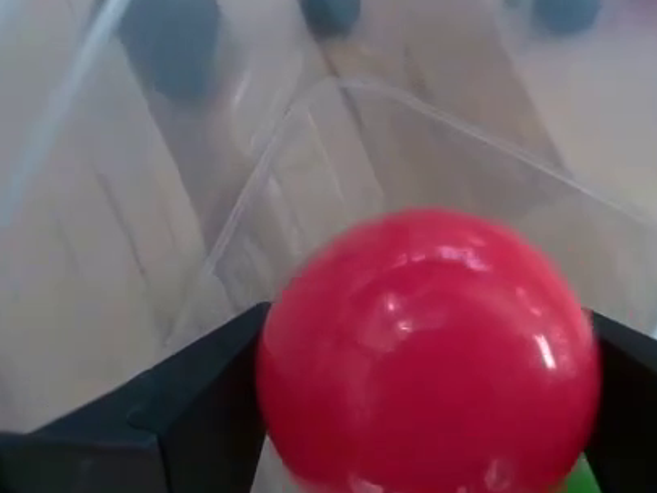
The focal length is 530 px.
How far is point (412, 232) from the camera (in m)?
0.08
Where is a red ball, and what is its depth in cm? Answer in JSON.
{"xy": [430, 375], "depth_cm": 7.0}
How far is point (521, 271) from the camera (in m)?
0.08
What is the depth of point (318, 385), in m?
0.07
